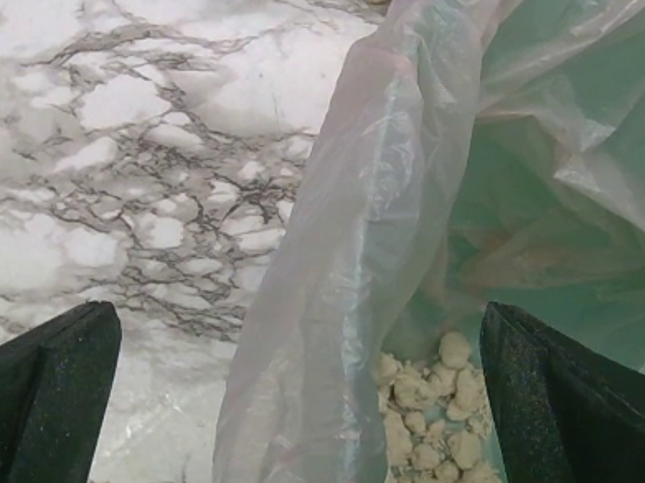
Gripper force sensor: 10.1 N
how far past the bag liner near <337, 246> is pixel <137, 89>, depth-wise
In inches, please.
Pixel <137, 89> sits 11.7 inches further back.
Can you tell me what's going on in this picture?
Two dark gripper fingers are positioned over a green container lined with a thin translucent plastic bag, with pale crumbly clumps inside and a marble-patterned surface beside it.
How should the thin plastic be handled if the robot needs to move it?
Gently, to avoid tearing it.
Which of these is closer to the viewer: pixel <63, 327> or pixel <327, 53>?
Pixel <63, 327>.
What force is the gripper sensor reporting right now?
10.1 N
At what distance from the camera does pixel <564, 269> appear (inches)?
Estimated at 13.2 inches.
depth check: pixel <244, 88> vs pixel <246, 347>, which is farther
Pixel <244, 88> sits farther back.
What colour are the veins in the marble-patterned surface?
The veins are dark grey.
